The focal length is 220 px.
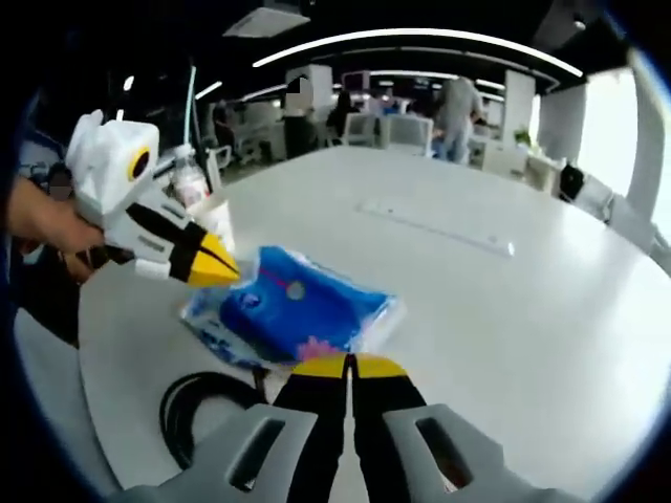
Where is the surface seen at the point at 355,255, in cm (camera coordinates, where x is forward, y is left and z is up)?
(30.4, -1.4, 0.0)

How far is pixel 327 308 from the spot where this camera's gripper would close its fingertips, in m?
0.053

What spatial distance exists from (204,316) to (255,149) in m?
4.655

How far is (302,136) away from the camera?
9.962 ft

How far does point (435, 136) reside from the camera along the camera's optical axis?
1.973 m

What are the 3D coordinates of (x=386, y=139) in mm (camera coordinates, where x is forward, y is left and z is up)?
(2023, -413, 1173)

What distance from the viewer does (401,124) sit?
72.04 inches

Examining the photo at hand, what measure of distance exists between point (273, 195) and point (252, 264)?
0.889 ft

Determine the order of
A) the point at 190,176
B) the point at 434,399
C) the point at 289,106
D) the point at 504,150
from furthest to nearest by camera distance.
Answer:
the point at 289,106
the point at 504,150
the point at 190,176
the point at 434,399

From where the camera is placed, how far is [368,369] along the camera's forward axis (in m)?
0.087

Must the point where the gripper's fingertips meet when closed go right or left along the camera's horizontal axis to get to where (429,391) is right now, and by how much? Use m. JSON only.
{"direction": "right", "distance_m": 0.059}

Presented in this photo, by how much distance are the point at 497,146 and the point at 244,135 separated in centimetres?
446.5

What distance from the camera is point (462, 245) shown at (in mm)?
317

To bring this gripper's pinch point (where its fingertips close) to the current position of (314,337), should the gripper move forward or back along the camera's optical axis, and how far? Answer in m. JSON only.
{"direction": "forward", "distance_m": 0.034}

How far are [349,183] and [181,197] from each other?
382mm

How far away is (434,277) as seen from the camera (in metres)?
0.265

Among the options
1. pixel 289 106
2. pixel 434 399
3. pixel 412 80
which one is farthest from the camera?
pixel 289 106

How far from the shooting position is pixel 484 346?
180 millimetres

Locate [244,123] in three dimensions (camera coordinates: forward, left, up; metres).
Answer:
(4.108, 2.340, 3.063)

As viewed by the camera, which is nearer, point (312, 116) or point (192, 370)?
point (192, 370)

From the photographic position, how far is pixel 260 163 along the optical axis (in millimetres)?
3832

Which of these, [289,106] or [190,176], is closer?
[190,176]

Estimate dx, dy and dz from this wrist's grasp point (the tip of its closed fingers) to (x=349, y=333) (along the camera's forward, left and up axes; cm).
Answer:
(2.2, 0.9, 0.0)

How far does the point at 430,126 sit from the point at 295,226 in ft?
6.427

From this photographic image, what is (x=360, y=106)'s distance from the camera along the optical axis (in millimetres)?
2787

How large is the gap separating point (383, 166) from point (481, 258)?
0.488 m

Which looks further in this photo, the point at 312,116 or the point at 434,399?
the point at 312,116
